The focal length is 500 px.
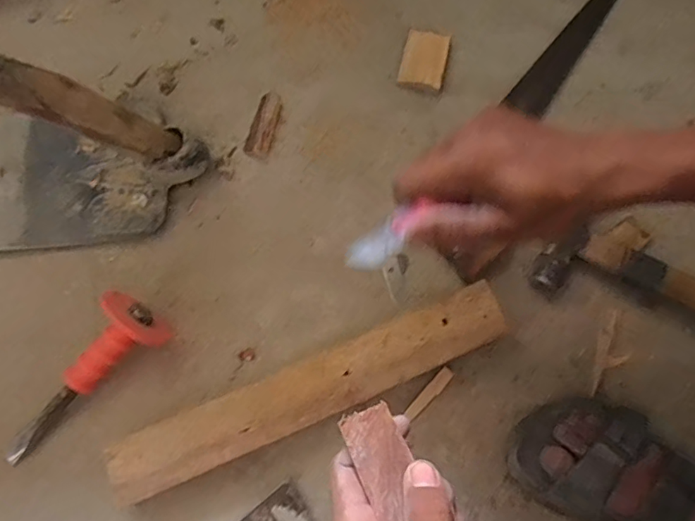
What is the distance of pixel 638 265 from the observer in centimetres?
51.9

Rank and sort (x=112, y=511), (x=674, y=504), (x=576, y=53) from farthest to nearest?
(x=576, y=53) → (x=112, y=511) → (x=674, y=504)

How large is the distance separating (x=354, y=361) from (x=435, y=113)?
312 mm

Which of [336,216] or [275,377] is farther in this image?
[336,216]

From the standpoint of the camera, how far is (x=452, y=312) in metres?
0.503

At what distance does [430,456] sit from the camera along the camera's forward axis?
0.511 metres

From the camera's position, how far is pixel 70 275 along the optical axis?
0.544 m

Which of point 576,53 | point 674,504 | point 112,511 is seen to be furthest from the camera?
point 576,53

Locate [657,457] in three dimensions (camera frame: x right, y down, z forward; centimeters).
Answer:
(28.8, 18.3, 46.2)

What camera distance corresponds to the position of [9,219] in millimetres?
554

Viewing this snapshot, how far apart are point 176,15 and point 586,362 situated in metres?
0.630

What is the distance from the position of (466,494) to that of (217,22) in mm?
618

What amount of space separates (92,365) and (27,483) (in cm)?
13.8

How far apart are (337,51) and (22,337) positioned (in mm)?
485

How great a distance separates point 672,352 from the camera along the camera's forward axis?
528 mm

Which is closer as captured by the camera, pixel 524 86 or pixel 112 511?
pixel 112 511

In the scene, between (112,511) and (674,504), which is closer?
(674,504)

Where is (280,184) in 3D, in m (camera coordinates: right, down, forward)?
(-0.077, -0.088, 0.578)

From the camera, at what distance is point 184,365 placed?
52.3cm

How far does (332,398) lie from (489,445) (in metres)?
0.173

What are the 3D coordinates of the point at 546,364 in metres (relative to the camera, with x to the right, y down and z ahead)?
(0.208, 0.109, 0.521)

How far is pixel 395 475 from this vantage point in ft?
0.844

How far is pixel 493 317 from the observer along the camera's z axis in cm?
50.3
